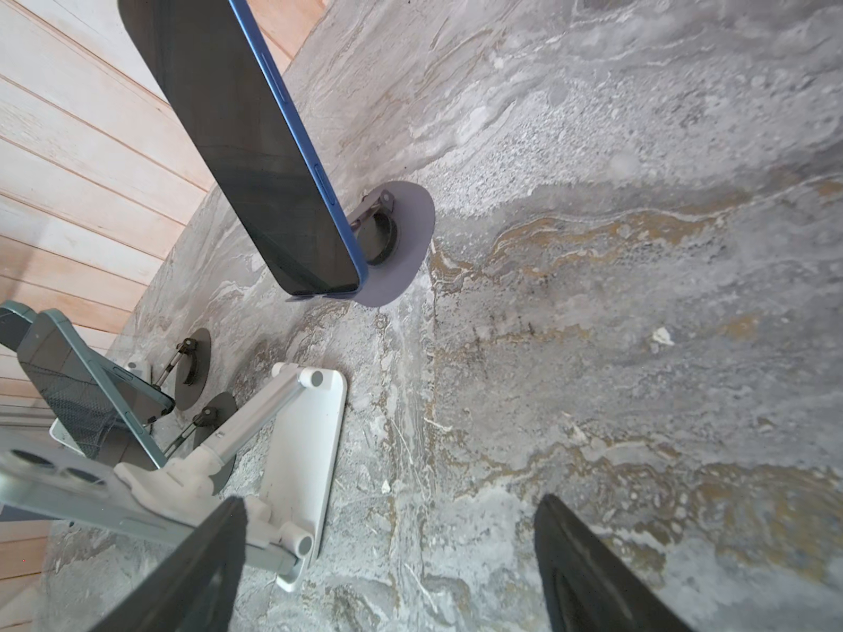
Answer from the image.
(1) Were the rectangular phone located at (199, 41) exchanged with an item placed at the very middle of the picture, in which direction, right or left, would the rectangular phone be carried?
A. right
B. left
Solution: A. right
(2) Which side of the rectangular phone is its near side to the gripper, left or right, as the camera sees it?
A. left
B. right
Solution: B. right
